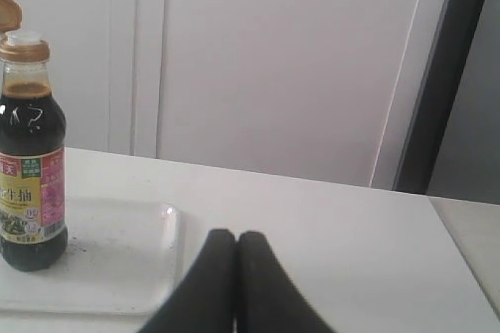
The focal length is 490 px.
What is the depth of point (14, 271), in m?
0.498
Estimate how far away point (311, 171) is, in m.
1.253
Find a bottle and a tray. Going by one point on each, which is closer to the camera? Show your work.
Bottle: pixel (26, 122), depth ≈ 44.0 cm
Tray: pixel (116, 267), depth ≈ 51.9 cm
Compare the depths: 44.0 < 51.9
Closer to the camera: bottle
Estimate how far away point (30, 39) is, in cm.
43.1
